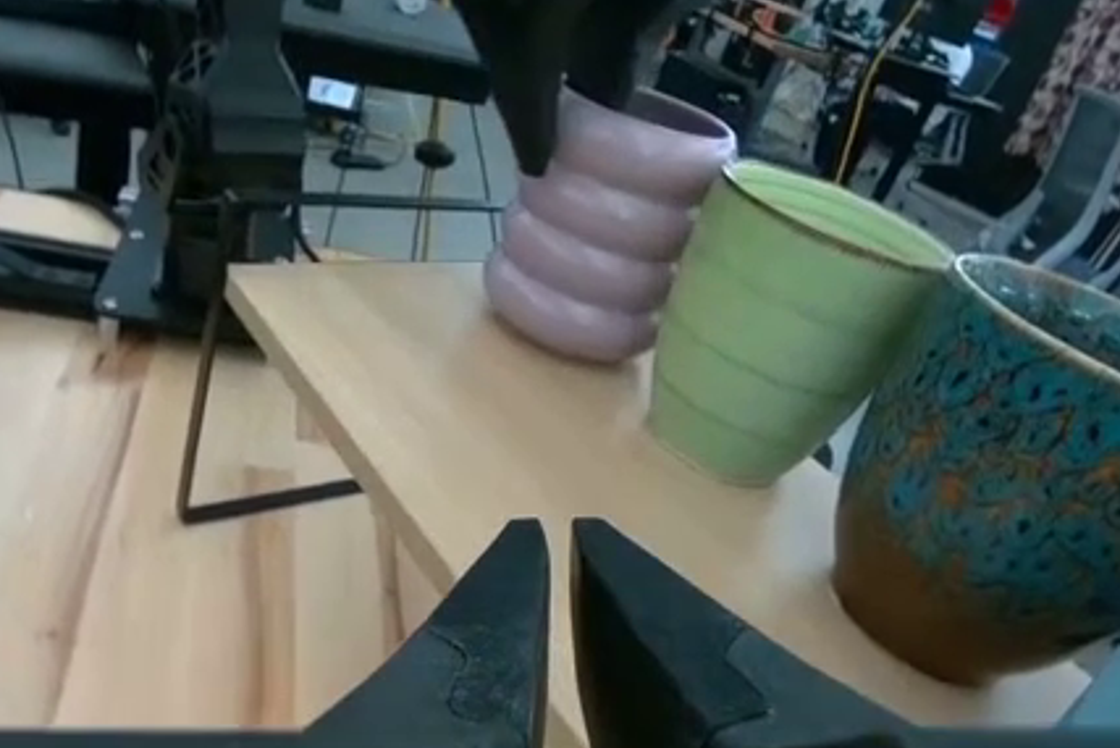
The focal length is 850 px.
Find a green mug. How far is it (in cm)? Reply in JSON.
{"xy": [782, 321], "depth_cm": 28.0}
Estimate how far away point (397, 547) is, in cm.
46.5
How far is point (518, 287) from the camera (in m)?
0.366
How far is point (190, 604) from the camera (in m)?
0.394
